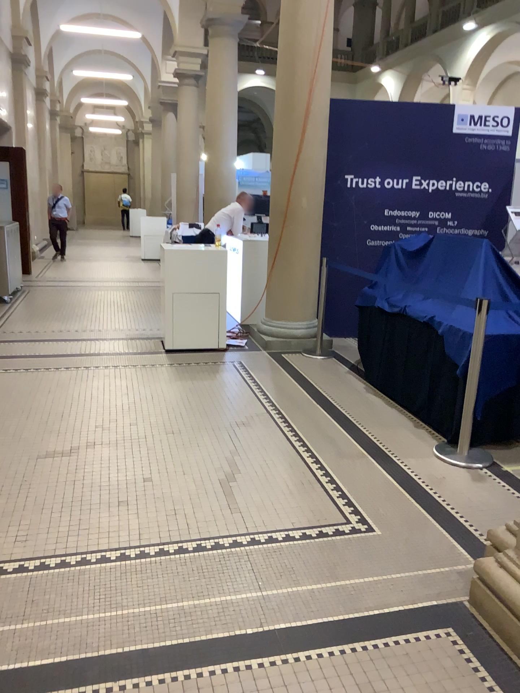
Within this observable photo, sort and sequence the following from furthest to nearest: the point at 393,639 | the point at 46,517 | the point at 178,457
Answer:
the point at 178,457
the point at 46,517
the point at 393,639

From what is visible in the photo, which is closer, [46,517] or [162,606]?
[162,606]

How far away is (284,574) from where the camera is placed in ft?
7.52

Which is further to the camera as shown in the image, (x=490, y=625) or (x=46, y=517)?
(x=46, y=517)

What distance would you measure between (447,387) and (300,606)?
202 centimetres

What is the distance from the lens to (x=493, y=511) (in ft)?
9.16

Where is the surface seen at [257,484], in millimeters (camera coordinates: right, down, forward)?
(-8, 758, 2998)

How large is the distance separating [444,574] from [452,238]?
8.66 ft

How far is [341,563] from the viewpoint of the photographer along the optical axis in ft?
7.79

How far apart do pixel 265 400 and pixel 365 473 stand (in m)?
1.22

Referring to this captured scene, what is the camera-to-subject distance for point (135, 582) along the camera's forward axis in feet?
7.24

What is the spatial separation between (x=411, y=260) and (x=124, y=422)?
99.2 inches

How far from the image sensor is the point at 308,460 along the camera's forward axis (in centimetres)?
328

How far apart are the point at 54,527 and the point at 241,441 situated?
4.17 feet

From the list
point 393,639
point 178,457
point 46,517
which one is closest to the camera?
point 393,639

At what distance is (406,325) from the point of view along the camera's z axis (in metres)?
4.23

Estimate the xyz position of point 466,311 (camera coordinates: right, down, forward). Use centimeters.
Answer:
(129, -17, 361)

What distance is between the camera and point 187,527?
258 centimetres

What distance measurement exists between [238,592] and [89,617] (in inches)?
21.2

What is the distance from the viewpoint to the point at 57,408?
3.91 metres

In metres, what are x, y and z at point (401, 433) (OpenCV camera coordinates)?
(0.91, 0.61, 3.71)

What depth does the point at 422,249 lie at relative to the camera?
4461 mm
